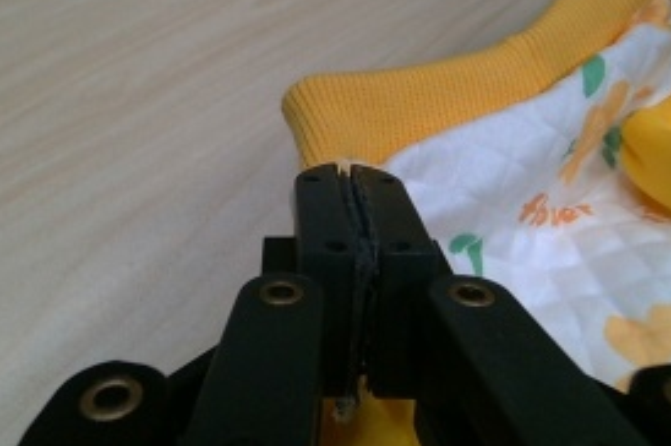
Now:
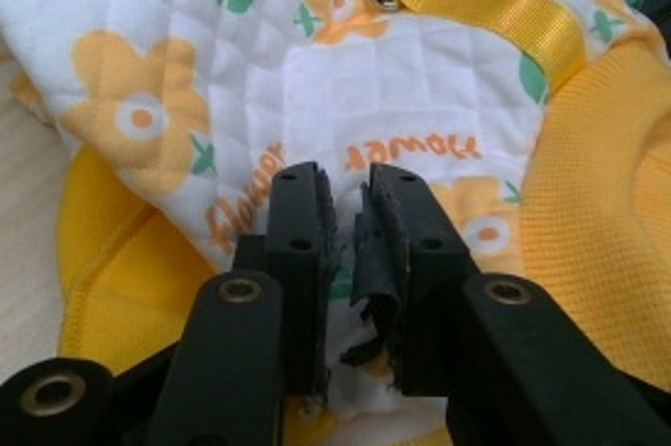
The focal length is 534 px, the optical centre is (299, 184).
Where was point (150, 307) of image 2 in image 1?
out of view
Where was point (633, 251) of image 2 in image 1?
out of view
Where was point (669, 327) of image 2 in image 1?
out of view
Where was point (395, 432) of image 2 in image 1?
out of view
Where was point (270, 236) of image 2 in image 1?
on the gripper
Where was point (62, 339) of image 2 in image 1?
out of view
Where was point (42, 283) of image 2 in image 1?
out of view
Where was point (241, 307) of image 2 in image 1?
on the gripper
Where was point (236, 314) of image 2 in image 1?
on the gripper
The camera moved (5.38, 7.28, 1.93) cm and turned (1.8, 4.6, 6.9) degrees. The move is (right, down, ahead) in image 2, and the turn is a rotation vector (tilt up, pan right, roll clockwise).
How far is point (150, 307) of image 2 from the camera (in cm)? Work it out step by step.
Same point in image 1: out of view, so can't triangulate
Estimated depth: about 9.6 cm
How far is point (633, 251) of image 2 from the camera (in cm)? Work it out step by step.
Same point in image 1: out of view, so can't triangulate
Estimated depth: about 9.1 cm
